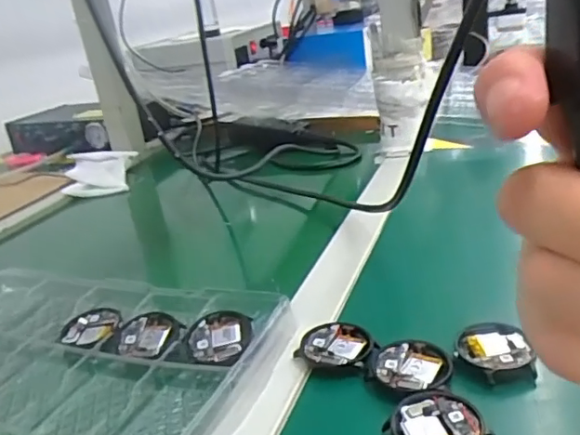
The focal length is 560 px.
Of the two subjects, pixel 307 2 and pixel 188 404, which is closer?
pixel 188 404

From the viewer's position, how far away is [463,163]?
2.484 ft

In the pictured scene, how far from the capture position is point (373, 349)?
0.345 metres

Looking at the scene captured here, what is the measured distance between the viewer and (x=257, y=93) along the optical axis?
847 millimetres

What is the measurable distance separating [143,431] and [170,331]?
9.1 centimetres

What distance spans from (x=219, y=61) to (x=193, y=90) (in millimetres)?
347

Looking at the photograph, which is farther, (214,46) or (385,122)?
(214,46)

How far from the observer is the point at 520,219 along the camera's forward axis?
0.142 meters

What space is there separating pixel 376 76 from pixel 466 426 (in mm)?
512

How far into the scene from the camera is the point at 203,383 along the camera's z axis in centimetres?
34.3

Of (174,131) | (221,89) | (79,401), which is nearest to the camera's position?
(79,401)

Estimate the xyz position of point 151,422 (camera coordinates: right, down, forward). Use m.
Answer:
(-0.080, 0.118, 0.323)

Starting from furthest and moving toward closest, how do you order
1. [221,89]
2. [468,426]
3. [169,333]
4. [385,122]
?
[221,89] → [385,122] → [169,333] → [468,426]

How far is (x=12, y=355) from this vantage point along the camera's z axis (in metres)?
0.418

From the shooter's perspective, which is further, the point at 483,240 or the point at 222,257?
the point at 222,257

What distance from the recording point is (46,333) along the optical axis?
426 millimetres

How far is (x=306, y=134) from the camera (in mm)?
830

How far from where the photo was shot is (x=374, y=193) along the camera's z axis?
26.84 inches

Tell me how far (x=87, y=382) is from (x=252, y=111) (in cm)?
56.9

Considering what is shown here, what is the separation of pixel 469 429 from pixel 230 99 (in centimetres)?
66.8

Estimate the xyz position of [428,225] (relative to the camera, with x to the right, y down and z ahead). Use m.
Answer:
(0.184, 0.011, 0.745)

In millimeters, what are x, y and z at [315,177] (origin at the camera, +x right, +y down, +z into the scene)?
(33, -53, 730)

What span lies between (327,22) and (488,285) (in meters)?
0.642
